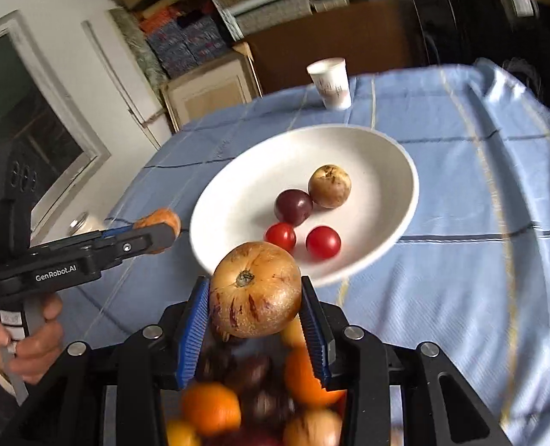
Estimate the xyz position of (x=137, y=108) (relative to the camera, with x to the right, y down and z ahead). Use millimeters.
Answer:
(-835, -709, 1338)

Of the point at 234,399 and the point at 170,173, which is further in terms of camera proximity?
the point at 170,173

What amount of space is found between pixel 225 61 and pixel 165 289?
1319 mm

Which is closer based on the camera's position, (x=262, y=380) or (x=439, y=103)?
(x=262, y=380)

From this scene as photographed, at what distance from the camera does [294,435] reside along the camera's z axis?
12.1cm

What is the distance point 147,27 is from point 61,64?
633mm

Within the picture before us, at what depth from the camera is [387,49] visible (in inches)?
36.29

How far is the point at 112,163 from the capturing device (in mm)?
1252

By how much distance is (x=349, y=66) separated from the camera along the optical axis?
41.55 inches

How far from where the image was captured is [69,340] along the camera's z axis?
282 millimetres

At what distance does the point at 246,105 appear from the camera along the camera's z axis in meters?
0.634

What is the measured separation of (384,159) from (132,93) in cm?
158.7

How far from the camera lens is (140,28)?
1.197m

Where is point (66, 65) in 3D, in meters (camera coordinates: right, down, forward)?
(-1.110, -0.855, 0.875)

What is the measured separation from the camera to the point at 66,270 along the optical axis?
0.107 meters

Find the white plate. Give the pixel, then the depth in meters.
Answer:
(381, 153), 0.284 meters

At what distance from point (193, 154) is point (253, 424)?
0.518 meters

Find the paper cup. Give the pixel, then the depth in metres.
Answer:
[330, 83], 0.410 metres

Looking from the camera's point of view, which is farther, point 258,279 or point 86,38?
point 86,38
